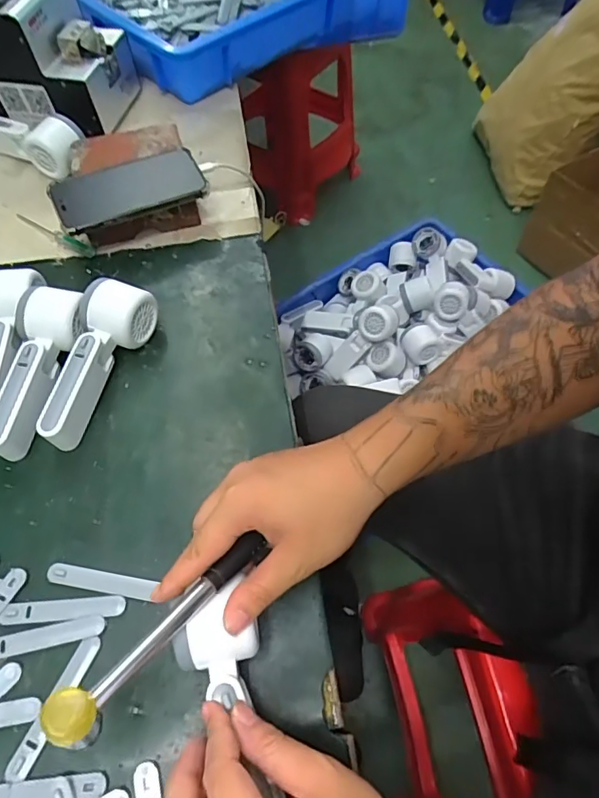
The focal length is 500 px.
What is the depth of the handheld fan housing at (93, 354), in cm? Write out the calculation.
Endpoints: (127, 283), (65, 451)
True size ≈ 16.5 cm
Size in the image = √((127 - 65)² + (451 - 283)²) = 179 px
Distance from the camera = focal length × true size / size in the image = 500 × 16.5 / 179 = 46.1 cm
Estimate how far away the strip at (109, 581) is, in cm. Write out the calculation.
Endpoints: (47, 571), (152, 592)
True size ≈ 8.5 cm
Size in the image = √((152 - 47)² + (592 - 571)²) = 107 px
Distance from the camera = focal length × true size / size in the image = 500 × 8.5 / 107 = 39.7 cm
